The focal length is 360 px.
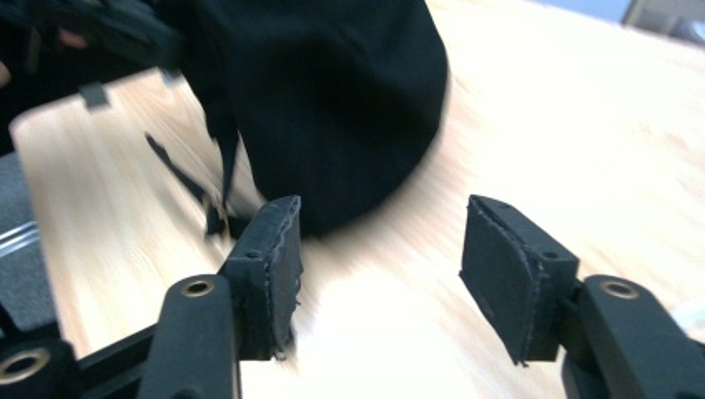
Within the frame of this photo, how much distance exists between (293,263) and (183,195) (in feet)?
0.666

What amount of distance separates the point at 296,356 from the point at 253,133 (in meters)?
0.116

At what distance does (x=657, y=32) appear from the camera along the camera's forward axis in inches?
49.16

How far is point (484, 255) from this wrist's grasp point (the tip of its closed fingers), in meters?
0.034

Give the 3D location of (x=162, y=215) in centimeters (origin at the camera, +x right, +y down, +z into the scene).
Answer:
(-13.1, 1.1, 24.8)

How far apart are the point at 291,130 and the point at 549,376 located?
0.175 meters

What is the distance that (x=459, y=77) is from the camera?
356mm

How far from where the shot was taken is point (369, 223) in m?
0.234

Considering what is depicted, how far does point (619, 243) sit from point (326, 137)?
18.6 cm

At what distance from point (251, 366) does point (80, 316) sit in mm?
107

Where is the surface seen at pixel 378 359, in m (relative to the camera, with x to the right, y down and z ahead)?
(0.013, 0.079, 0.176)

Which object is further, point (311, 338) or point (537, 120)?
point (537, 120)

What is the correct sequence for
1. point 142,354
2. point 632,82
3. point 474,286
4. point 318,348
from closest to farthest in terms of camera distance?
1. point 142,354
2. point 474,286
3. point 318,348
4. point 632,82

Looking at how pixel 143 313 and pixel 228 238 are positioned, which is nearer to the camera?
pixel 143 313

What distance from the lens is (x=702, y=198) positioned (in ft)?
0.778

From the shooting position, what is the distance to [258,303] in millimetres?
72

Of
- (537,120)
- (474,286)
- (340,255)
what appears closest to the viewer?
(474,286)

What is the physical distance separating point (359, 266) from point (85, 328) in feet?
0.505

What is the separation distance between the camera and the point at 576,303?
0.224 feet

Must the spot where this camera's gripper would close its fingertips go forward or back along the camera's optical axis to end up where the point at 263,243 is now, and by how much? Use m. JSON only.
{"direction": "back", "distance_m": 0.036}

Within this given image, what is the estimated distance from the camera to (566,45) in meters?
0.394

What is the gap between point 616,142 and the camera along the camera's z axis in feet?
0.918

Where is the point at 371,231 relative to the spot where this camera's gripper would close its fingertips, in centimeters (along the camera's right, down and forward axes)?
(0.4, 1.4, 11.8)

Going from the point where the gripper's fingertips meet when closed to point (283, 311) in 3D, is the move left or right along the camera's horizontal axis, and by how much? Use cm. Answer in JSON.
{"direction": "left", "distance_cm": 2.4}

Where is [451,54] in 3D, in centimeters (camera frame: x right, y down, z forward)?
(10.8, -15.8, 39.1)

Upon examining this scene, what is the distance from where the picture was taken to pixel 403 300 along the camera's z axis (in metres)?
0.197
